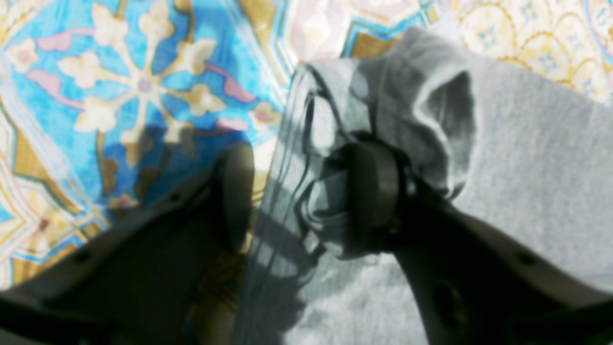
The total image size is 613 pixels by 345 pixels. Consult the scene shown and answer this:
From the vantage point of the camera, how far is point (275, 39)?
0.351 ft

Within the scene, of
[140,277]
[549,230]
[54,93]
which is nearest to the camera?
[140,277]

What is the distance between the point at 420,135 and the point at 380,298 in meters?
0.078

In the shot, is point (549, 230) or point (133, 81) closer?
point (133, 81)

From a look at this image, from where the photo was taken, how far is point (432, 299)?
77 millimetres

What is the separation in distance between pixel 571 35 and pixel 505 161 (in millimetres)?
81

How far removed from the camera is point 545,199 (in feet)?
0.441

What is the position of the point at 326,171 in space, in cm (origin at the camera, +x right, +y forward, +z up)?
(0.6, 11.0, 0.2)

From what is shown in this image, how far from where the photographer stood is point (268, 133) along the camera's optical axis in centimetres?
11.4

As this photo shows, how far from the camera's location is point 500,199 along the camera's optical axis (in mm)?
129

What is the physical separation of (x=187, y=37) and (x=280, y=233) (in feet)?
0.285

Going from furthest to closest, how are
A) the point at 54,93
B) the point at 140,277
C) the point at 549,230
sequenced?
the point at 549,230, the point at 54,93, the point at 140,277

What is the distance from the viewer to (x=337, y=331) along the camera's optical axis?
4.93 inches

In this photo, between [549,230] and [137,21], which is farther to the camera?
[549,230]

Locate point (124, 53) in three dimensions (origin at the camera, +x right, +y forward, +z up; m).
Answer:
(-0.071, 0.097, 0.046)

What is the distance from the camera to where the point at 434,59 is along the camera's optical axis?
98mm

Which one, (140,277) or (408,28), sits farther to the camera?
(408,28)

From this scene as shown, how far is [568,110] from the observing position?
0.129m

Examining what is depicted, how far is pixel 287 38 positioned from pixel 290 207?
0.233ft

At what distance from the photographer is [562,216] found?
0.139m

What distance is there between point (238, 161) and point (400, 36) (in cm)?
9.1

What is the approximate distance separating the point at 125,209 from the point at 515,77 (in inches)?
7.38

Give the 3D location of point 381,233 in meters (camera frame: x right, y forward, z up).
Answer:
(0.024, 0.088, -0.020)
